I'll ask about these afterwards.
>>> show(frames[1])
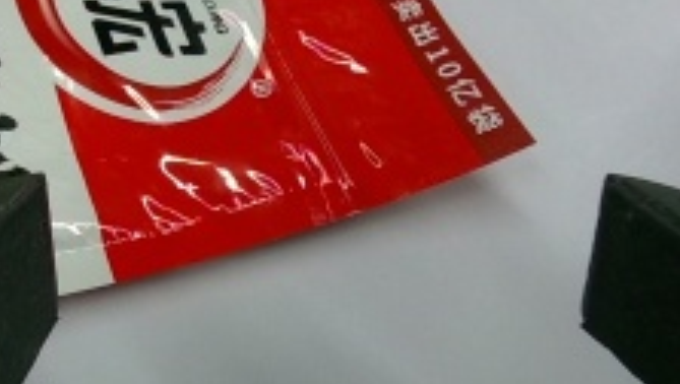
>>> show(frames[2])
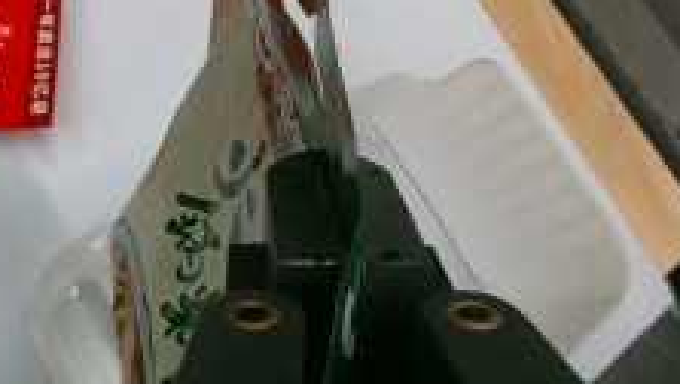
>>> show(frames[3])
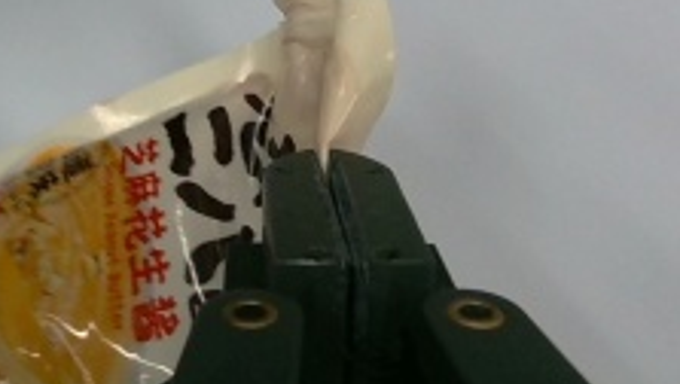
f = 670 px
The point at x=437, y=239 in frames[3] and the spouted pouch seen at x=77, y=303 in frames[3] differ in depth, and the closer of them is the spouted pouch seen at x=77, y=303 in frames[3].
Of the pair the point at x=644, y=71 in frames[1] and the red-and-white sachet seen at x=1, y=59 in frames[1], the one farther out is the point at x=644, y=71 in frames[1].
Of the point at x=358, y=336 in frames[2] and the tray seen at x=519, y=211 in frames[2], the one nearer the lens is the point at x=358, y=336 in frames[2].
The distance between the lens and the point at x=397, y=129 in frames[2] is 381 millimeters.
